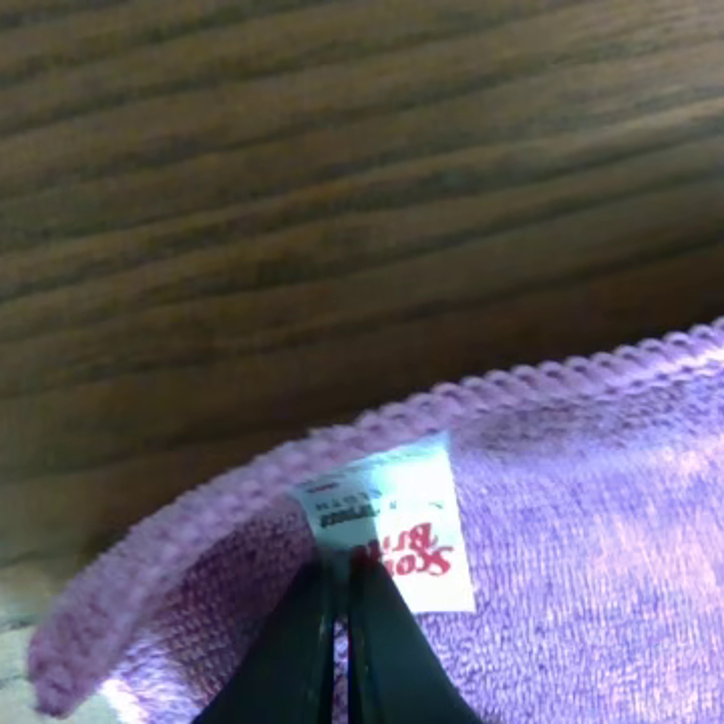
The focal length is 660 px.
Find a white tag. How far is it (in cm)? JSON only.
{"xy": [379, 505], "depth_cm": 8.9}
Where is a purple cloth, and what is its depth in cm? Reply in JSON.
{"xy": [718, 473], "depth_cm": 9.4}
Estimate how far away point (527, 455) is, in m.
0.089
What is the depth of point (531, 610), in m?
0.097
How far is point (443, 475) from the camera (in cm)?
8.9
